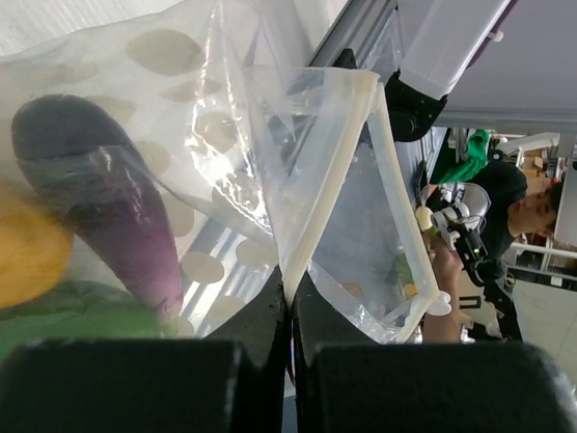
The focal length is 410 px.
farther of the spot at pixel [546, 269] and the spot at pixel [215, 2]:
The spot at pixel [546, 269]
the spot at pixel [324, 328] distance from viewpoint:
86 millimetres
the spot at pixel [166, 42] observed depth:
299 millimetres
